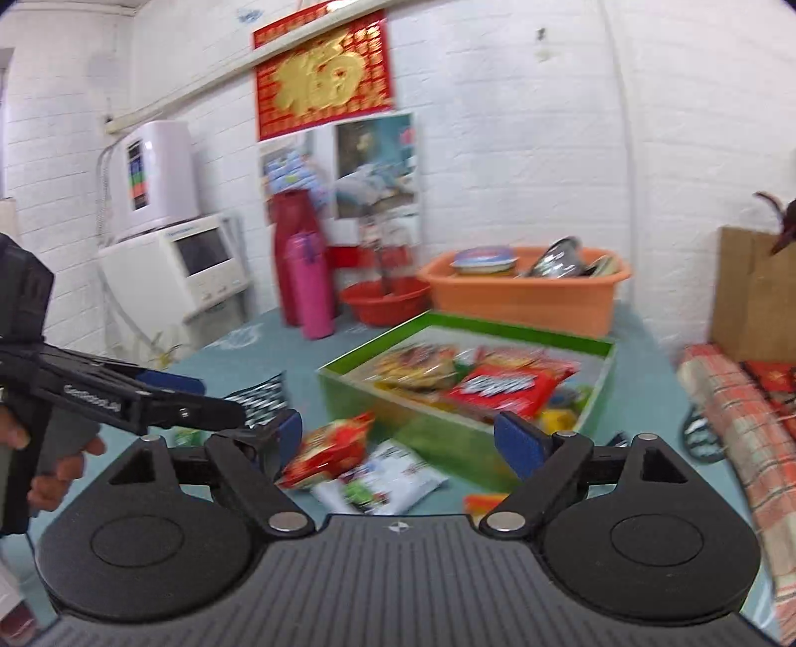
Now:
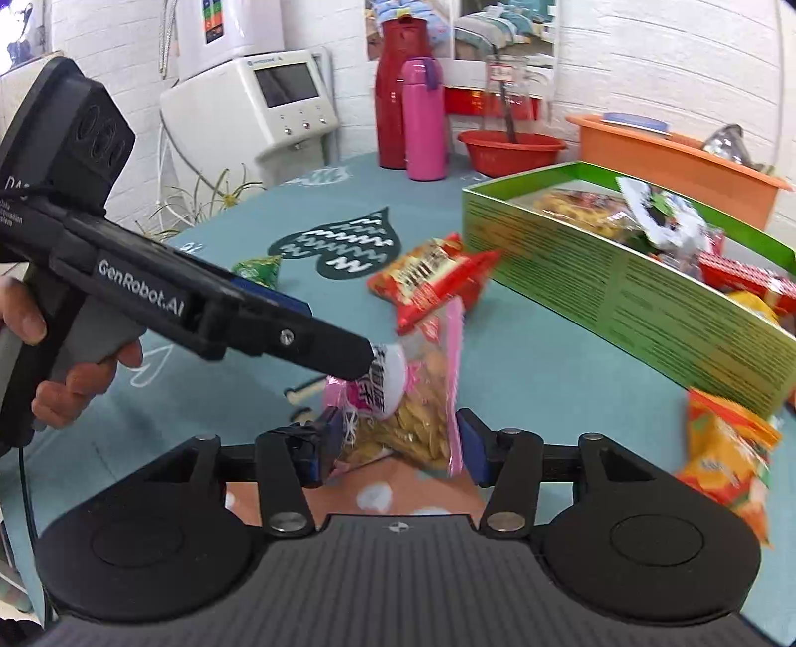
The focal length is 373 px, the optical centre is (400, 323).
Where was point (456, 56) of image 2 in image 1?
[339, 214]
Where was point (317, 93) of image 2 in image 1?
[229, 256]
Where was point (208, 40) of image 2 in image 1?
[135, 207]
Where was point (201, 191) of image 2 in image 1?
[141, 350]
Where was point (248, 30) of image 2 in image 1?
[166, 203]
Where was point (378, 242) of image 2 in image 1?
[277, 404]
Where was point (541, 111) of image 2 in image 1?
[408, 257]
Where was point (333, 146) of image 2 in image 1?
[248, 301]
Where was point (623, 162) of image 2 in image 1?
[466, 304]
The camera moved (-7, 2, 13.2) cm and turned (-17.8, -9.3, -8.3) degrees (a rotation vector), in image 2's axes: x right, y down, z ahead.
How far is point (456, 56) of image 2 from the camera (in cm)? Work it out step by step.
In image 1: (339, 214)
Lens distortion: too large to triangulate
Depth: about 55.2 cm
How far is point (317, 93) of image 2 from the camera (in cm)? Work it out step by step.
In image 1: (229, 256)
Lens distortion: too large to triangulate
Depth: about 70.5 cm
